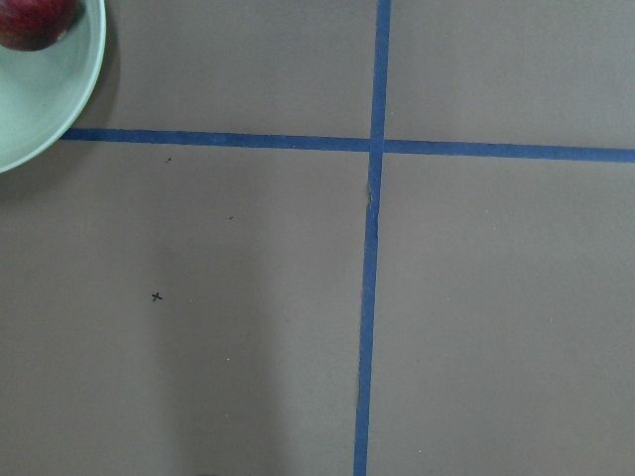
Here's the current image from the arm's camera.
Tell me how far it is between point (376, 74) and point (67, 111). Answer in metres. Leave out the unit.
0.229
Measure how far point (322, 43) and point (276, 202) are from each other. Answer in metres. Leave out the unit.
0.127
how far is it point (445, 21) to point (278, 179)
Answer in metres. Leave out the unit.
0.176
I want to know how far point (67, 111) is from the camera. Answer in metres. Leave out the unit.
0.332
